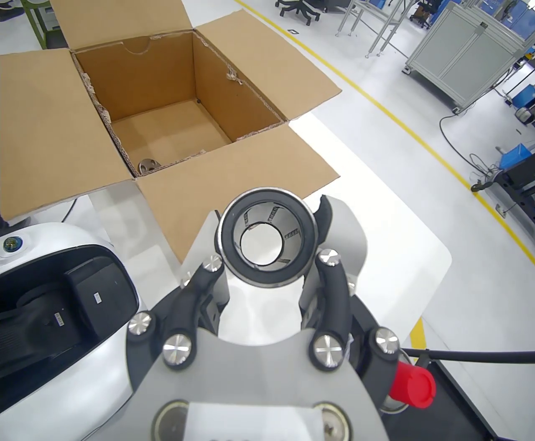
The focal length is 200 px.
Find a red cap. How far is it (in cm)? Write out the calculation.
Position in the image: (412, 384)
Edges: (409, 405), (420, 367)
Apparent size = √((420 − 409)² + (405 − 367)²) = 40 px
Real size ≈ 3.3 cm
Distance = focal length × real size / apparent size = 200 × 3.3 / 40 = 16.5 cm
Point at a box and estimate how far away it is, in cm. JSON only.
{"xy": [166, 76], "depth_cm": 43.6}
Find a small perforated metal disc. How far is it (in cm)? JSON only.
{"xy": [146, 164], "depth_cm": 37.9}
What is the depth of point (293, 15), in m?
2.599
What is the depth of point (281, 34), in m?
2.232
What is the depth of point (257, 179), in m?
0.252
